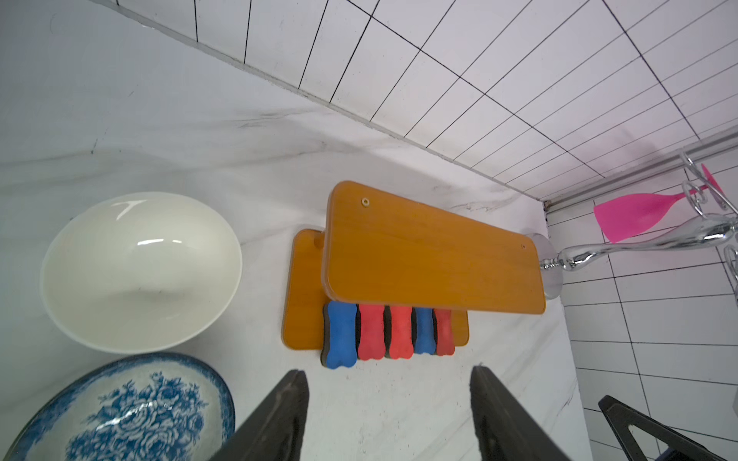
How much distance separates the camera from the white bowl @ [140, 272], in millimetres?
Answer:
242 mm
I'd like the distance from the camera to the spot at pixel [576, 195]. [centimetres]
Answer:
68.9 cm
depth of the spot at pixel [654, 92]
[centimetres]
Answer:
41.7 cm
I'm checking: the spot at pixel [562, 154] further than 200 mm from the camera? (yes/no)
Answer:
Yes
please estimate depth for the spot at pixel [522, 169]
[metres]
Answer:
0.610 m
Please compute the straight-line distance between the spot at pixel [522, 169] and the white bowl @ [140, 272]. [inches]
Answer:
27.3 in
